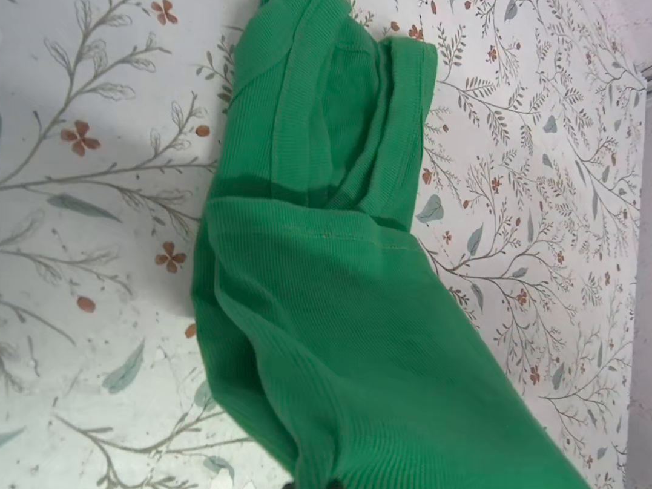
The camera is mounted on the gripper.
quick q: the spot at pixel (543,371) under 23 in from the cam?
yep
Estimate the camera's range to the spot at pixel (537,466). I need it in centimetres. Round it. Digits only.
13
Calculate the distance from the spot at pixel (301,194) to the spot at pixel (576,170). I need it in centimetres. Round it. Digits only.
40
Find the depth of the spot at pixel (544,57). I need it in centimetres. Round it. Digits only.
46
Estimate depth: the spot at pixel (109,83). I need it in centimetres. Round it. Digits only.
19
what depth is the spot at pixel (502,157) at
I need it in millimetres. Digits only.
392
